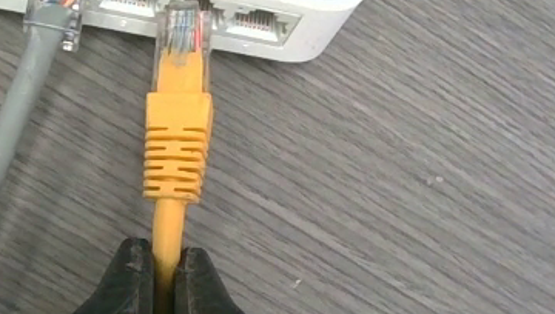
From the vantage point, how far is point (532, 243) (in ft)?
0.612

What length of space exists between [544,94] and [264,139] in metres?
0.086

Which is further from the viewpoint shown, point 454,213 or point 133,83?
point 454,213

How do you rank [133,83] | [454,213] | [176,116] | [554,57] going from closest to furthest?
1. [176,116]
2. [133,83]
3. [454,213]
4. [554,57]

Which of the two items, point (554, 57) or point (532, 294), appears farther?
point (554, 57)

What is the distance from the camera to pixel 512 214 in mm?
187

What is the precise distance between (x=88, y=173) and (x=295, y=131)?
0.053 meters

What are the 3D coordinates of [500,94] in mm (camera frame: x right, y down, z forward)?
(61, -17, 196)

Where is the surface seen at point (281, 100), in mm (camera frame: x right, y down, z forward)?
(0, -14, 173)

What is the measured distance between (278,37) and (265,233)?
0.046m

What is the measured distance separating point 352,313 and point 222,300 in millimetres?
67

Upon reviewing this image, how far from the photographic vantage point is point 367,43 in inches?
7.32

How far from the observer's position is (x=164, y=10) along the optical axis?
0.467 feet

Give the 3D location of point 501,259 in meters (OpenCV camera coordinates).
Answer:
(0.057, 0.027, 0.182)

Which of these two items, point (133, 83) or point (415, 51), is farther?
point (415, 51)

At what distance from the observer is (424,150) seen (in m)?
0.183

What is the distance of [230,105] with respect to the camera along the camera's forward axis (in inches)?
6.59

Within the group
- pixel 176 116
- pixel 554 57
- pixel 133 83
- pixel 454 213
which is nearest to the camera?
pixel 176 116

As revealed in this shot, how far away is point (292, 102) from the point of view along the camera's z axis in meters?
0.173

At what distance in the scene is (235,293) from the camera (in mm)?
155

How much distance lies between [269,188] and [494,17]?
8.8cm

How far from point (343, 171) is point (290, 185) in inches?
0.58

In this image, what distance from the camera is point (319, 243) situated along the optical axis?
166mm
